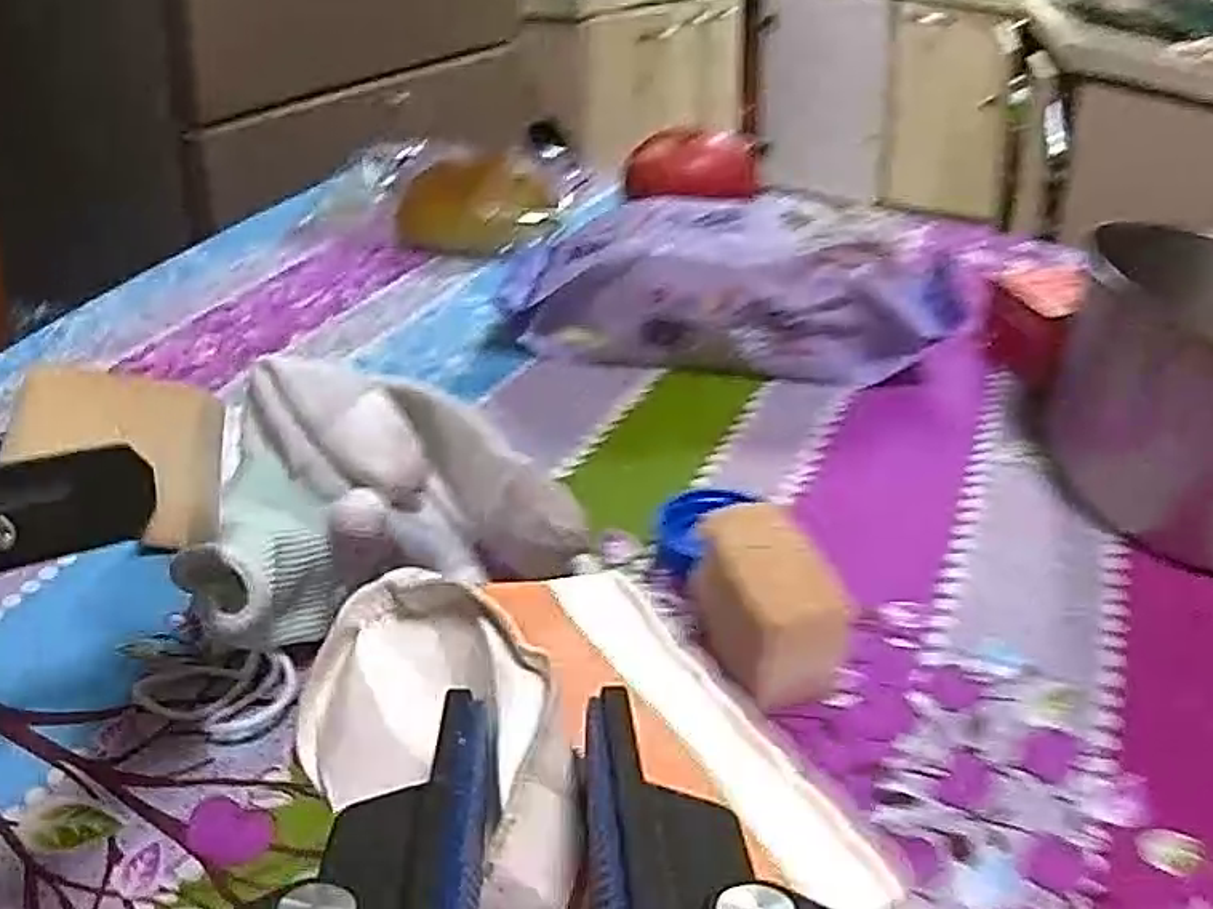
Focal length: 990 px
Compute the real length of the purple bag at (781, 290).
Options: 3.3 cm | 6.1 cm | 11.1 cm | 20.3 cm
20.3 cm
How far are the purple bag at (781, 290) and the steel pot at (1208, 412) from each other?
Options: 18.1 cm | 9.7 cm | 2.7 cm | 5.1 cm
18.1 cm
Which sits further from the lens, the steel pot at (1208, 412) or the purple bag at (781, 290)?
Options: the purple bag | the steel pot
the purple bag
